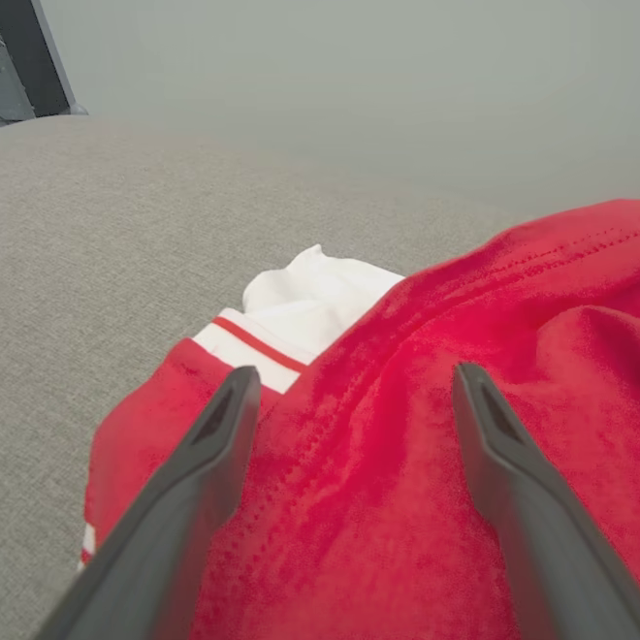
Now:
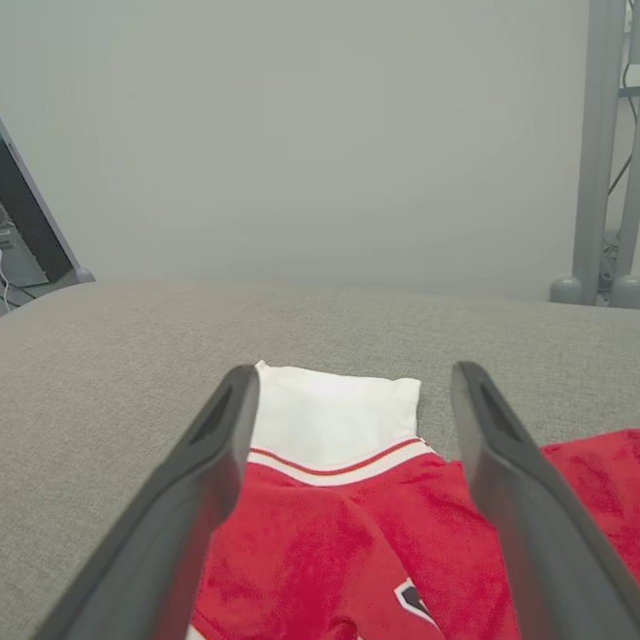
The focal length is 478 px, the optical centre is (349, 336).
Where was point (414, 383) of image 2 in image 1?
hidden
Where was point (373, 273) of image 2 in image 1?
[420, 178]
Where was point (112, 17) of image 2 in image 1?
out of view
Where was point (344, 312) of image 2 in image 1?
[418, 208]
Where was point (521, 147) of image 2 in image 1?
out of view
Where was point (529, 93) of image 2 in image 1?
out of view
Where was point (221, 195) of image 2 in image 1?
[260, 43]
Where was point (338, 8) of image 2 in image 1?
out of view
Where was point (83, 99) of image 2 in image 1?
out of view
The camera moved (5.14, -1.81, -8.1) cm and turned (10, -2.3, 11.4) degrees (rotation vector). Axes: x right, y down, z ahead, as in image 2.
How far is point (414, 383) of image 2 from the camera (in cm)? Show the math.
In image 1: hidden, so can't triangulate
Depth by eye ≈ 28.6 cm
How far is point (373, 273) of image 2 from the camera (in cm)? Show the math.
In image 1: (420, 178)
Lens distortion: small
Without the rotation = (420, 178) rotated by (-10, 2.3, -11.4) degrees = (413, 253)
Parallax in x = 413 - 373 = 40 px
Pixels from centre = 413 - 349 = 64 px
Depth = (focal length * move right - pixels from centre * move ahead) / parallax = (478 * 5.14 - 64 * (-8.1)) / 40 = (2456.92 - (-518.4)) / 40 = 2975.32 / 40 = 74.4 cm
